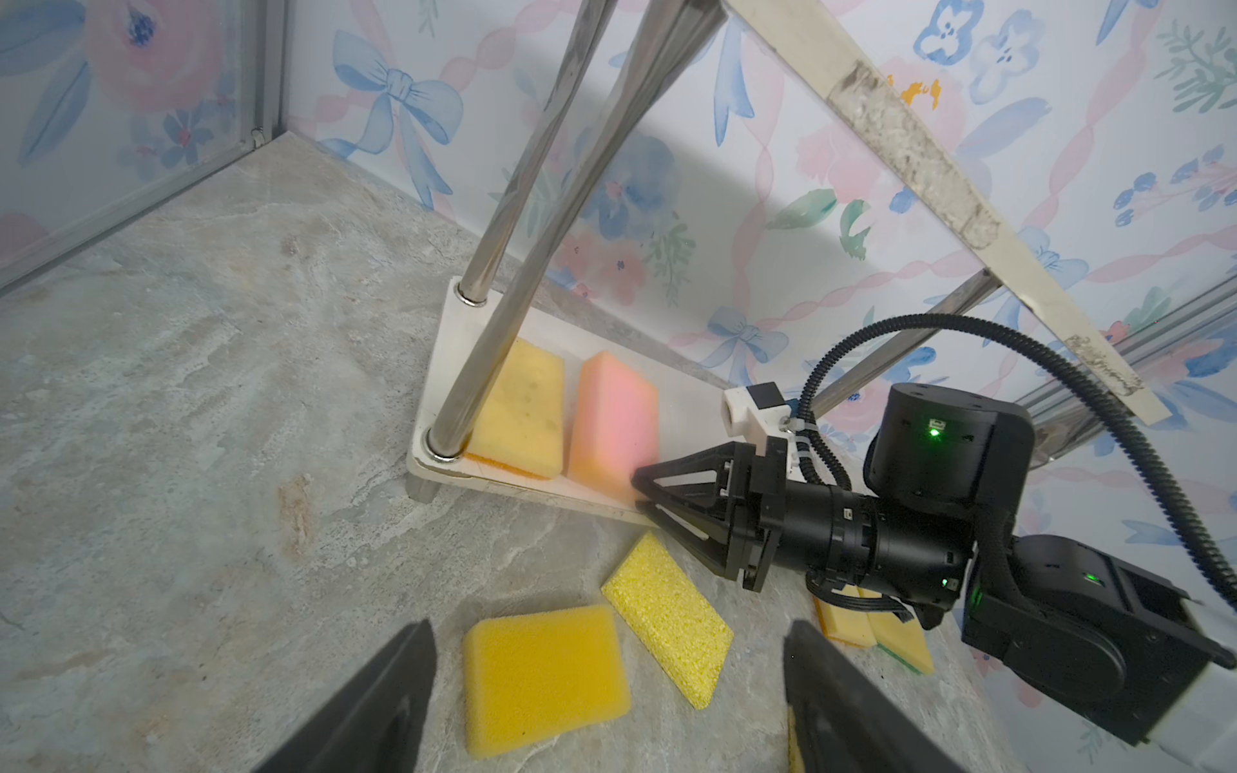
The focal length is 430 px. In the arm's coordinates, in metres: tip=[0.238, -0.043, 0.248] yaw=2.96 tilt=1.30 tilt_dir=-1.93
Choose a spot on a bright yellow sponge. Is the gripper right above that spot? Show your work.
Bright yellow sponge: at (517, 430)
Going straight down, the gripper lands: below the image
Gap right in the image: about 0.019 m
Gap up in the image: about 0.176 m
Image right, in the arm's axes = (cos(yaw), sin(yaw)) = (cos(2.96), sin(2.96)) = (-0.984, 0.181)
Image up, in the arm's axes = (-sin(yaw), cos(yaw)) = (-0.181, -0.984)
Move = gap right * image right + gap up * image up = 0.019 * (-0.984, 0.181) + 0.176 * (-0.181, -0.984) = (-0.051, -0.170) m
New position = tip + move = (0.238, -0.043) + (-0.051, -0.170) = (0.187, -0.213) m
Distance to move = sqrt((-0.051)^2 + (-0.170)^2) = 0.177 m
Lined up (within 0.02 m)? 0.177 >= 0.02, so no
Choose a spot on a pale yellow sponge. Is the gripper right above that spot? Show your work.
Pale yellow sponge: at (650, 591)
Going straight down, the gripper lands: below the image
Gap right in the image: about 0.187 m
Gap up in the image: about 0.128 m
Image right, in the arm's axes = (cos(yaw), sin(yaw)) = (cos(2.96), sin(2.96)) = (-0.984, 0.181)
Image up, in the arm's axes = (-sin(yaw), cos(yaw)) = (-0.181, -0.984)
Move = gap right * image right + gap up * image up = 0.187 * (-0.984, 0.181) + 0.128 * (-0.181, -0.984) = (-0.207, -0.092) m
New position = tip + move = (0.238, -0.043) + (-0.207, -0.092) = (0.031, -0.135) m
Distance to move = sqrt((-0.207)^2 + (-0.092)^2) = 0.227 m
Lined up (within 0.02 m)? 0.227 >= 0.02, so no
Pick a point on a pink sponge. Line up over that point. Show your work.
Pink sponge: at (616, 404)
Going straight down, the gripper lands: below the image
Gap right in the image: about 0.090 m
Gap up in the image: about 0.217 m
Image right, in the arm's axes = (cos(yaw), sin(yaw)) = (cos(2.96), sin(2.96)) = (-0.984, 0.181)
Image up, in the arm's axes = (-sin(yaw), cos(yaw)) = (-0.181, -0.984)
Move = gap right * image right + gap up * image up = 0.090 * (-0.984, 0.181) + 0.217 * (-0.181, -0.984) = (-0.128, -0.197) m
New position = tip + move = (0.238, -0.043) + (-0.128, -0.197) = (0.110, -0.240) m
Distance to move = sqrt((-0.128)^2 + (-0.197)^2) = 0.235 m
Lined up before moving (within 0.02 m)? 0.235 >= 0.02, so no
